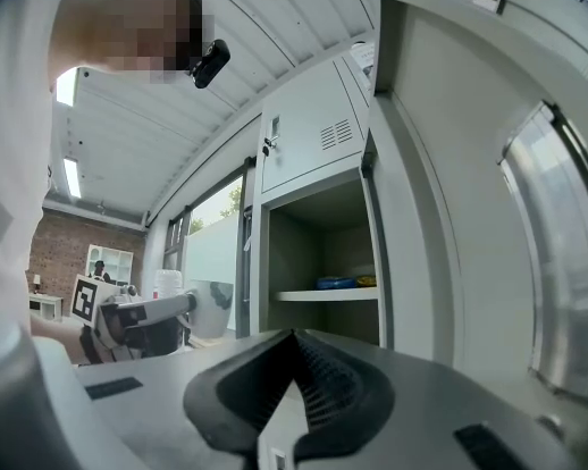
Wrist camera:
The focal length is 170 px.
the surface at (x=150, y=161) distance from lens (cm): 199.0
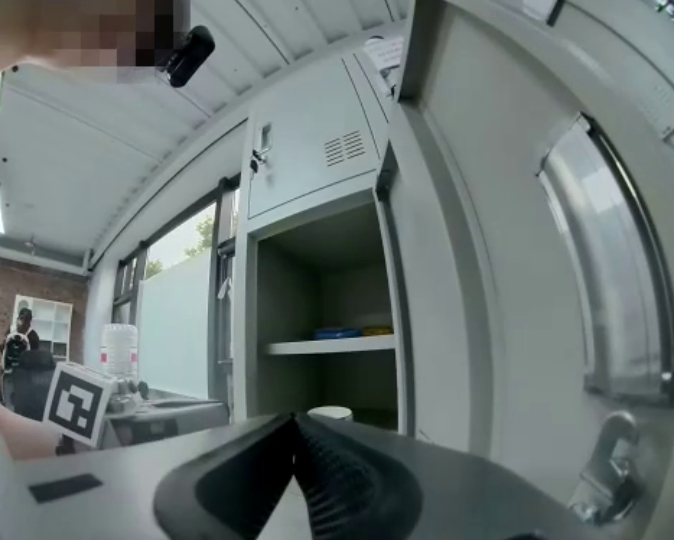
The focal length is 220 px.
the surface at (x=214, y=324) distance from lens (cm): 124.0
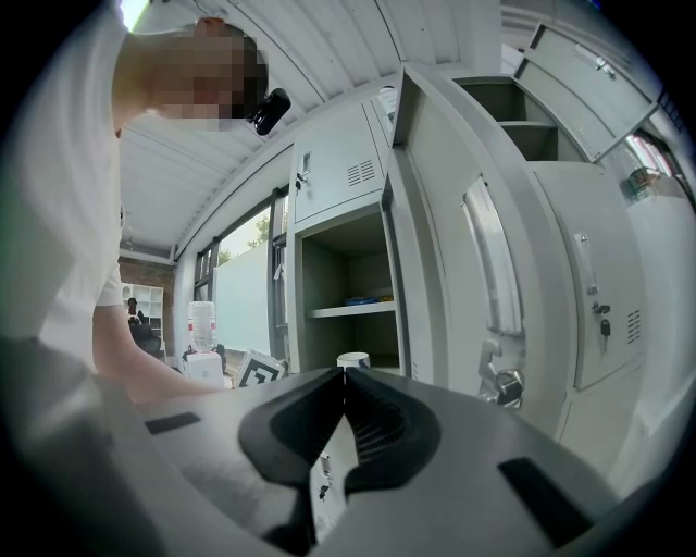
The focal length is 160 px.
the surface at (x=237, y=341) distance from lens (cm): 174.8
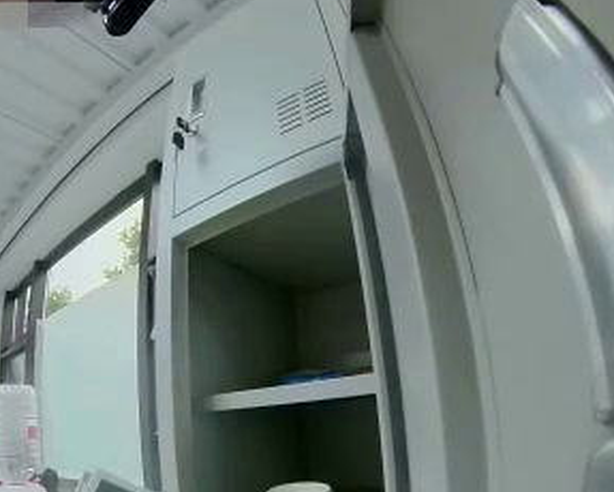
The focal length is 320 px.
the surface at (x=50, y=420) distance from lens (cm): 169.9
